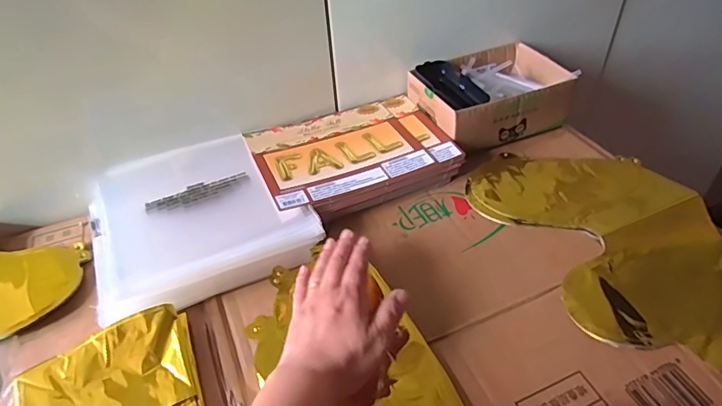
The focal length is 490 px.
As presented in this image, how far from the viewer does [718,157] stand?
120.6cm

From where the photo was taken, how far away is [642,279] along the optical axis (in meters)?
0.47

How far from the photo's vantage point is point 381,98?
705mm

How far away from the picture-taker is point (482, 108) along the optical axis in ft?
1.98

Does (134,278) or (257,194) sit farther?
(257,194)

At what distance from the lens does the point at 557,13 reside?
30.92 inches

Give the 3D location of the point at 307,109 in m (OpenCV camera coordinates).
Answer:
(-0.074, -0.128, 0.673)

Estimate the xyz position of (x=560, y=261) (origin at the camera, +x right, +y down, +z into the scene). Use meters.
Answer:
(0.201, 0.059, 0.496)

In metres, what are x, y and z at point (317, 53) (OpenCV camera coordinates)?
(-0.056, -0.193, 0.634)

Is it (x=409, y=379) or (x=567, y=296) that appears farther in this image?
(x=567, y=296)

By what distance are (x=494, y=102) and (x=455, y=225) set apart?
0.564 ft

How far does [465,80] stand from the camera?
25.70 inches

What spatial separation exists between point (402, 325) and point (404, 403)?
7.3 cm

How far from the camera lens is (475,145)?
0.64 metres

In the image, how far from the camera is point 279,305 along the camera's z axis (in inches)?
18.80

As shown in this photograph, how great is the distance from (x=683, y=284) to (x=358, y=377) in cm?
32.2

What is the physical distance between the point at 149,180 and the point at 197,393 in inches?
11.20

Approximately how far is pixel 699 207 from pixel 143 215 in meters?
0.60

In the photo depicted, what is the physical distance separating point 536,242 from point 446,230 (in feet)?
0.31

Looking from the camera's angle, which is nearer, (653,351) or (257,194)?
(653,351)

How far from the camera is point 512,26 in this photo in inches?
30.79

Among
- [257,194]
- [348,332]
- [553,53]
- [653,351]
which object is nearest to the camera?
[348,332]

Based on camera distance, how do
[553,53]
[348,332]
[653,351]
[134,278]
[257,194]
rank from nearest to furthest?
[348,332] → [653,351] → [134,278] → [257,194] → [553,53]
